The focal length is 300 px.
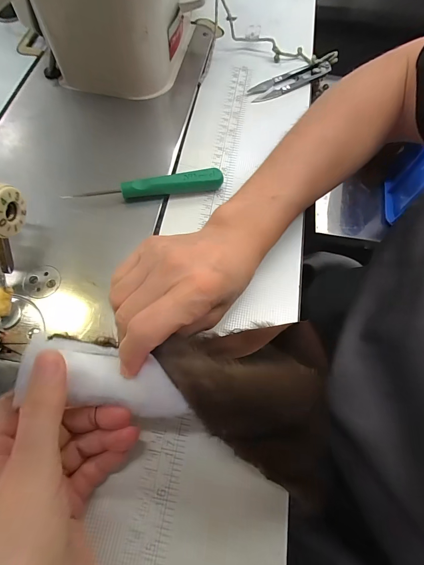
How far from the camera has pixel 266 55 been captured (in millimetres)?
346

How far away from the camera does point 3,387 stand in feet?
0.648

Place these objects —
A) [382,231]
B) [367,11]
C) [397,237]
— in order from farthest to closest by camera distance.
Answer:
[367,11] → [382,231] → [397,237]

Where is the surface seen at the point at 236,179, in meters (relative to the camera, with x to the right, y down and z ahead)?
(0.022, -0.095, 0.277)

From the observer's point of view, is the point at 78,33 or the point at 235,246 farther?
the point at 78,33

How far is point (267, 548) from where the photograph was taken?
0.576 feet

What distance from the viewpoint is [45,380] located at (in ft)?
0.476

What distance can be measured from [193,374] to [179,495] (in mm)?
82

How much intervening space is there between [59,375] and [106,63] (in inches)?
12.25

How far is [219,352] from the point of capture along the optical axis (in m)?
0.185

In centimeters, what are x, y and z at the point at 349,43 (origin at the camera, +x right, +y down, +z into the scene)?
(58.4, -102.0, 128.3)

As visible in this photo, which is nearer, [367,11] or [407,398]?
[407,398]

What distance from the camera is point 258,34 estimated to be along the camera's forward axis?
33.9cm

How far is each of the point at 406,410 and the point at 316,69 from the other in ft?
1.140

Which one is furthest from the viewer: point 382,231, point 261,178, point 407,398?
point 382,231

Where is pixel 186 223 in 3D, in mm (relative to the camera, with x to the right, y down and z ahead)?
(-22, -51, 258)

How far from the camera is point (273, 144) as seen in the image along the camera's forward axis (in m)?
0.294

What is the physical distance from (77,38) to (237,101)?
0.530 ft

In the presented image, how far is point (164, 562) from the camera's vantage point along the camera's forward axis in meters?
0.171

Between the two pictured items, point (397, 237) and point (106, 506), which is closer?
point (106, 506)

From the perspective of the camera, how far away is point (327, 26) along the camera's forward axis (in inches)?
47.03

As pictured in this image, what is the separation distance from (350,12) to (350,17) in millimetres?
17

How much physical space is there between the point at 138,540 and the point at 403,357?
19.3 centimetres
